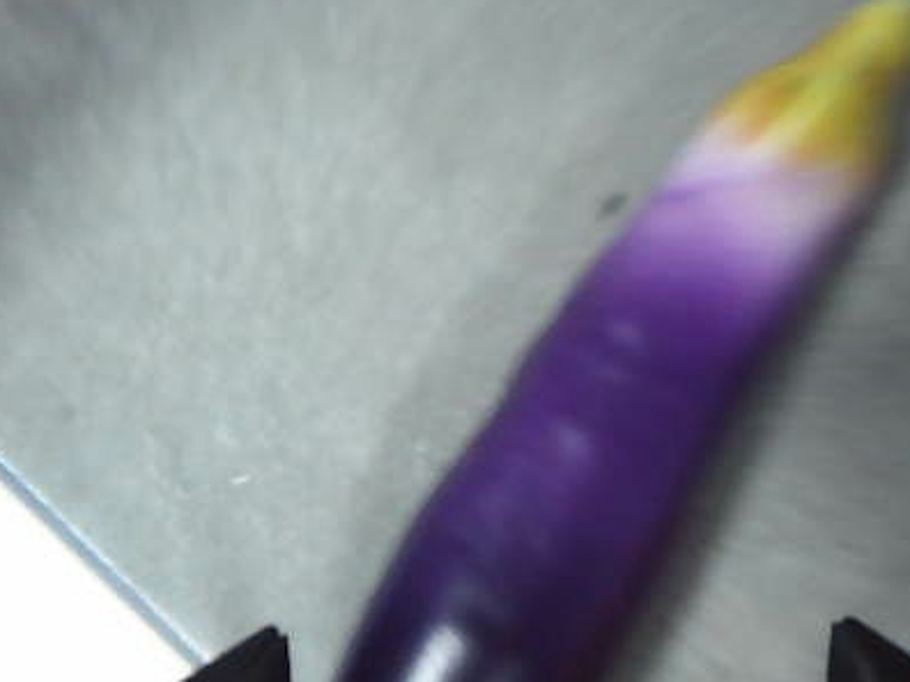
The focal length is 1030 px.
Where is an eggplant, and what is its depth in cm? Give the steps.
Pixel: (587, 483)
Edge pixels: (512, 378), (700, 485)
Span in pixels = sqrt((700 - 512)^2 + (485 - 378)^2) = 216 px
Physical span: about 4.1 cm
Distance = focal length * physical span / span in pixels = 1030 * 4.1 / 216 = 19.6 cm
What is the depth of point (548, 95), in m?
0.22
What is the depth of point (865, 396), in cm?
20.4
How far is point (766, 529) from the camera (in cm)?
21.2
